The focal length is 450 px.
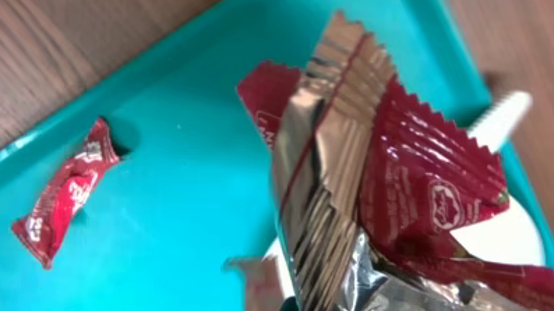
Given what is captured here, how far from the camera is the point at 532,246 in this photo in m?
0.27

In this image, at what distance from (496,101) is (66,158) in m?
0.24

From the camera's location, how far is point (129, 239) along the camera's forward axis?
279mm

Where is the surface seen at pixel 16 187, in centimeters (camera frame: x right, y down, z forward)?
(-14.5, 1.8, 26.3)

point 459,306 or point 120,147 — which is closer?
point 459,306

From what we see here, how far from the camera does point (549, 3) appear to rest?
0.771 feet

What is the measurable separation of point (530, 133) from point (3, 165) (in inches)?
11.77

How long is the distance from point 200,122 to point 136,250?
93 millimetres

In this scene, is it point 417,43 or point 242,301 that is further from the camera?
point 242,301

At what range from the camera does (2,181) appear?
0.26 m

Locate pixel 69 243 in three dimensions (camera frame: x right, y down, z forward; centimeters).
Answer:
(-12.3, 5.2, 27.9)

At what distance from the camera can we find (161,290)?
0.971 ft

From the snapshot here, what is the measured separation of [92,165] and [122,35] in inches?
2.77

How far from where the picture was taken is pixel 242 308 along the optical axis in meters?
0.30

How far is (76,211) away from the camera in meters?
0.27

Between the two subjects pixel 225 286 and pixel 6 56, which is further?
pixel 225 286

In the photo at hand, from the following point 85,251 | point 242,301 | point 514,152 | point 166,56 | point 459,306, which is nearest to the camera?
point 459,306

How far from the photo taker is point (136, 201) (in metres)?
0.27

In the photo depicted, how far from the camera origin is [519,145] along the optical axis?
267 mm

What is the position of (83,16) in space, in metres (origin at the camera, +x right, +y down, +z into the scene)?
(-0.095, -0.069, 0.230)

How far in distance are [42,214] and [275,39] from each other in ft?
0.51

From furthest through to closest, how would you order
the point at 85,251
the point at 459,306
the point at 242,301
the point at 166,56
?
the point at 242,301 > the point at 85,251 > the point at 166,56 > the point at 459,306

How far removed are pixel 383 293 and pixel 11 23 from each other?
0.22 meters
